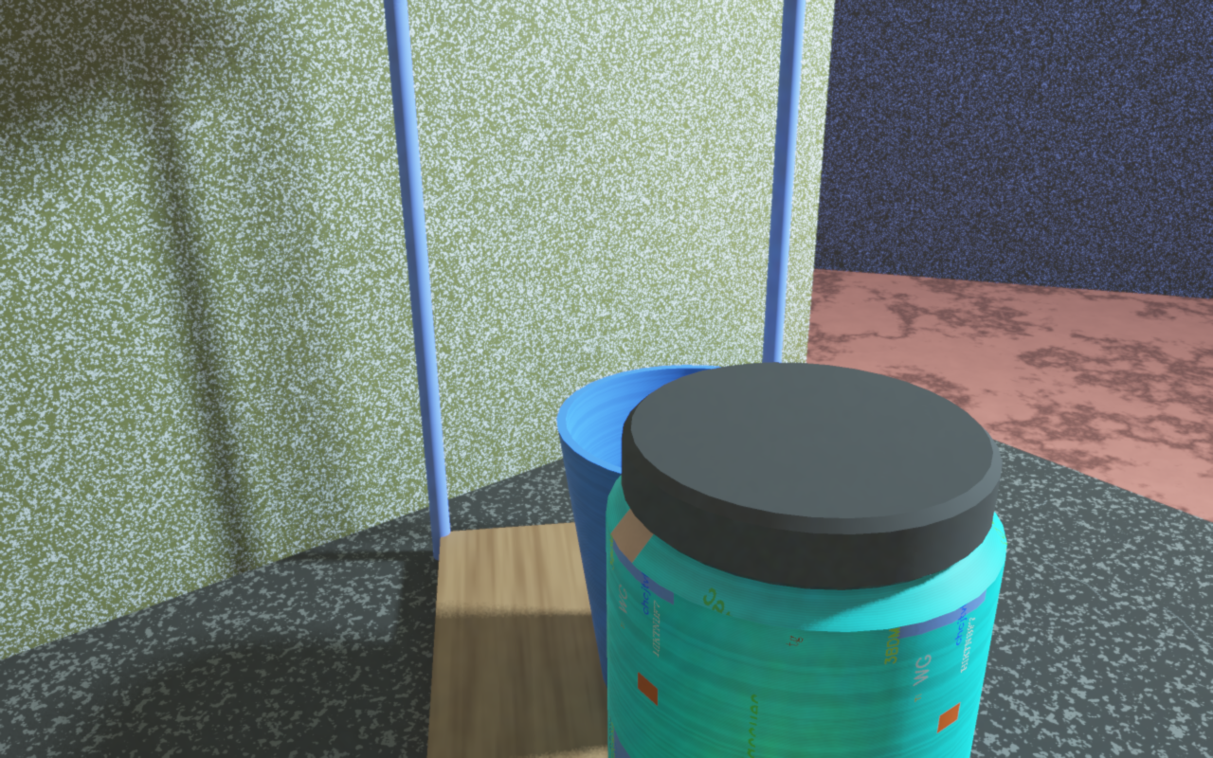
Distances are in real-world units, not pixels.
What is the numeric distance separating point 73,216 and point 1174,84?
294.6 centimetres

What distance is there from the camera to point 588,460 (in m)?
0.288

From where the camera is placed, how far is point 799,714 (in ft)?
0.585

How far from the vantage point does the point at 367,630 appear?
396 mm

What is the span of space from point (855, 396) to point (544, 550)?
23.8cm

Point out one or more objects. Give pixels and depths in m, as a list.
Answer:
- jar (800, 568): 0.170 m

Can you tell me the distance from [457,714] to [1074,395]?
84.15 inches

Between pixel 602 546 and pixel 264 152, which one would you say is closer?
pixel 602 546

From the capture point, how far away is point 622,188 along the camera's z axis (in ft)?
1.711

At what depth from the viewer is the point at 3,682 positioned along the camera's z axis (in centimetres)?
36.8

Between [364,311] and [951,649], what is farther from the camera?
[364,311]

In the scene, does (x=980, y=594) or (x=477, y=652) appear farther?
(x=477, y=652)

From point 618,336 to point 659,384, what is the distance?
0.200m

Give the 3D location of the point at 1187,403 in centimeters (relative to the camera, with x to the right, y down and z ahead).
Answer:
(127.9, 5.3, 212.0)

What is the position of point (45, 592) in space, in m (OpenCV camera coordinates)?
(-0.231, 0.088, 0.397)

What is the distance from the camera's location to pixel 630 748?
8.25 inches

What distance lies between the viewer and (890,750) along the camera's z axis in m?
0.183

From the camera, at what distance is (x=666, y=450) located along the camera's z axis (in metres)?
0.192
